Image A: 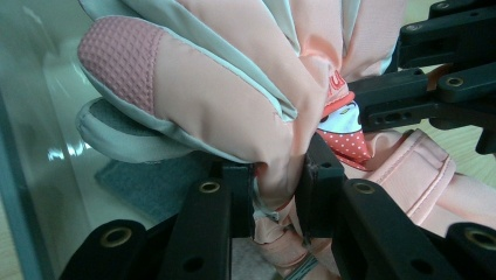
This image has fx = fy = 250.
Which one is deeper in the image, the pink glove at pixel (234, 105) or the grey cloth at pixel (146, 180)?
The grey cloth.

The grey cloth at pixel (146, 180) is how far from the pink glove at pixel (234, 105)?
About 13.2 centimetres.

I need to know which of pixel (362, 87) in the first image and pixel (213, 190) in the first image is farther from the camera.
Pixel (362, 87) in the first image.

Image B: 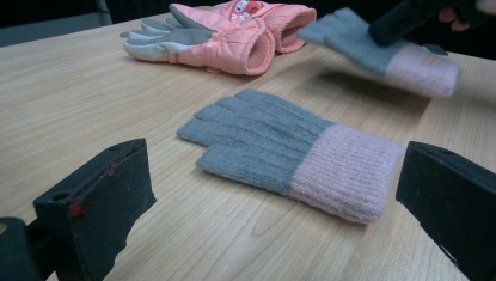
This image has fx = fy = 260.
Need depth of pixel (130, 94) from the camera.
About 26.7 centimetres.

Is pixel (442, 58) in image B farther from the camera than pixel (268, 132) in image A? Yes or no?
Yes.

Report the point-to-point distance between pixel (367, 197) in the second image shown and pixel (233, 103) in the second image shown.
About 13.8 centimetres.

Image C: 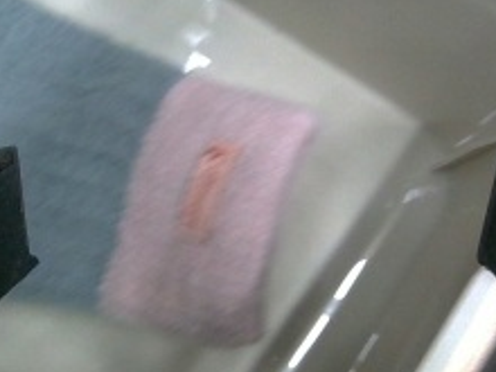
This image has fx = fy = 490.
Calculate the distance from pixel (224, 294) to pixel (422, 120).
About 10.2 centimetres.

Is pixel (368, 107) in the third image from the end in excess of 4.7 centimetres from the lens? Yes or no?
Yes.

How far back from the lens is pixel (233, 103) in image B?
About 23.2 centimetres.

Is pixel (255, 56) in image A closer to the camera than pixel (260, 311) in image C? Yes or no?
Yes.

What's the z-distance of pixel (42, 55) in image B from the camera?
About 35.6 centimetres.

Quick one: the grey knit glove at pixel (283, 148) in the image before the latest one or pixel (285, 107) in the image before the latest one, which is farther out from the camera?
Pixel (285, 107) in the image before the latest one.

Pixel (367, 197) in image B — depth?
About 13.7 centimetres.

